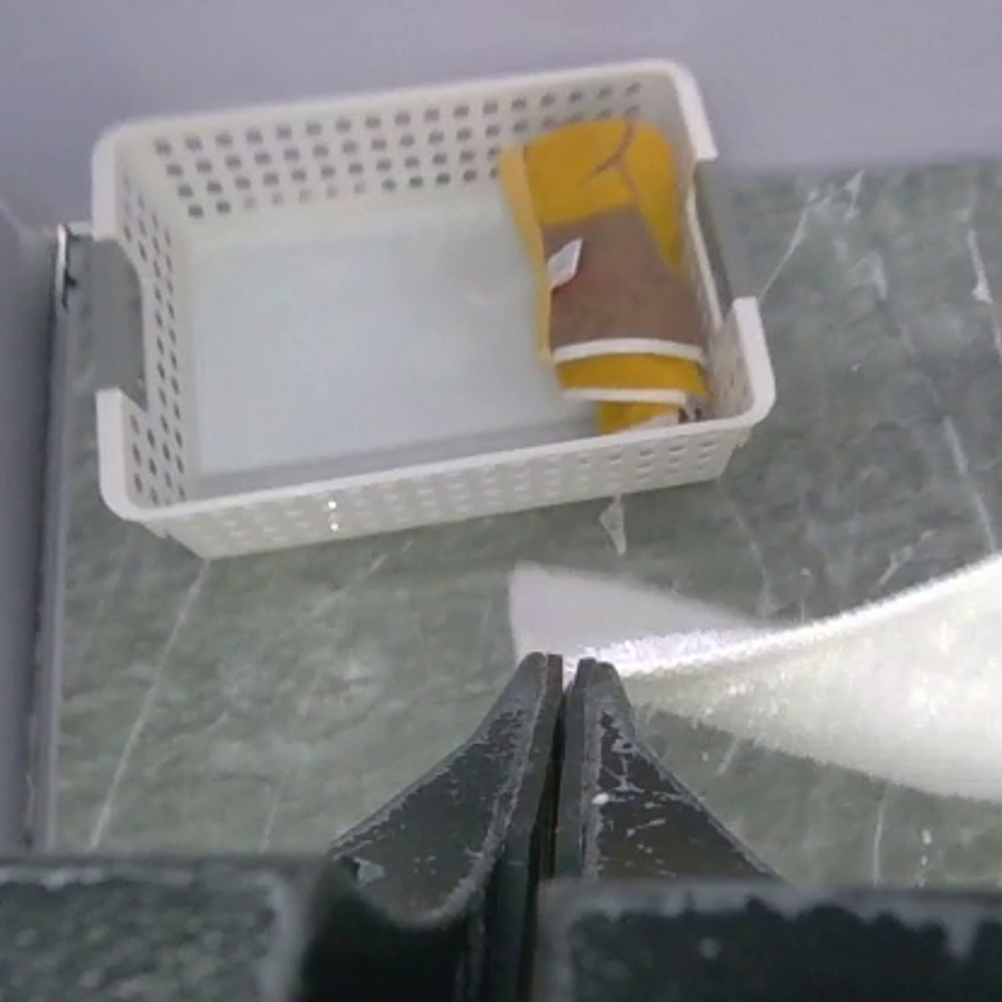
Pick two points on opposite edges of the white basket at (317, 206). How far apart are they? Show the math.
Real size: about 21.5 cm
Edges: (392, 93), (448, 519)
Apparent size = sqrt((448 - 392)^2 + (519 - 93)^2) = 430 px
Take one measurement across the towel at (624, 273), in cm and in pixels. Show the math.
Real size: about 6.9 cm
Edges: (549, 291), (685, 260)
Apparent size = sqrt((685 - 549)^2 + (291 - 260)^2) = 139 px
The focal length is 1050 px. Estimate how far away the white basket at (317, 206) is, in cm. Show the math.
Distance = focal length * real size / apparent size = 1050 * 21.5 / 430 = 52.5 cm
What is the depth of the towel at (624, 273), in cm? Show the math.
Distance = focal length * real size / apparent size = 1050 * 6.9 / 139 = 52.1 cm
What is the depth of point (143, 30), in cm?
47.9
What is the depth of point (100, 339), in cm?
47.3
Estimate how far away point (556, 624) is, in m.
0.52
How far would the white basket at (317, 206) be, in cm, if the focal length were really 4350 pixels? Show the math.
Distance = focal length * real size / apparent size = 4350 * 21.5 / 430 = 217.5 cm
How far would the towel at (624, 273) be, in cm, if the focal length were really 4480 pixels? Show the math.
Distance = focal length * real size / apparent size = 4480 * 6.9 / 139 = 222.4 cm
